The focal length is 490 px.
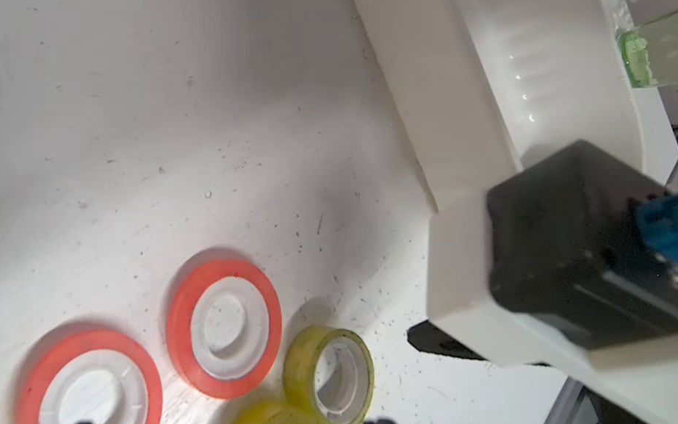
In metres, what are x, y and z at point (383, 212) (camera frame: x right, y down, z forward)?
(0.022, -0.001, 0.298)

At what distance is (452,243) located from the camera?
0.130 meters

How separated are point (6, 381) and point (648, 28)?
2.008 feet

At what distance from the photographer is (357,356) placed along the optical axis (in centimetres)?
25.8

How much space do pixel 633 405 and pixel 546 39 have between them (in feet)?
1.002

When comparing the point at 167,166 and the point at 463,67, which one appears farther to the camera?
the point at 463,67

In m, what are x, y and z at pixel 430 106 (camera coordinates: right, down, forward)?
(0.047, -0.056, 0.285)

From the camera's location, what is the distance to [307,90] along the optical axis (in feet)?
0.869

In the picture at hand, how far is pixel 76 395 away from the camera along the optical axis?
0.566 ft

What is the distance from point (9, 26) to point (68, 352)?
0.383ft

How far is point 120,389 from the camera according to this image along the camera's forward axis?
0.610ft

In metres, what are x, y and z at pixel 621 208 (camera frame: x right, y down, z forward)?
(0.053, -0.002, 0.109)

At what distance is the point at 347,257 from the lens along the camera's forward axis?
0.276 m

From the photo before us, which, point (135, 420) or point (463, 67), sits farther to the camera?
point (463, 67)

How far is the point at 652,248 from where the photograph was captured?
109mm

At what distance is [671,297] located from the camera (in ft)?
0.352

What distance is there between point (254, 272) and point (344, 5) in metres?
0.160

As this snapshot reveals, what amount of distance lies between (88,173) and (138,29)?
2.55 inches

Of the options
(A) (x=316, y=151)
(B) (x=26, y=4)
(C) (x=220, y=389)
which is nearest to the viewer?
(B) (x=26, y=4)

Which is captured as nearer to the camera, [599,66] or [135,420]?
[135,420]

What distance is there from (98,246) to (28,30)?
0.084m

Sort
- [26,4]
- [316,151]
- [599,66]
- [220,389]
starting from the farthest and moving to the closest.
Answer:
[599,66], [316,151], [220,389], [26,4]

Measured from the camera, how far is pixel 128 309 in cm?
19.1
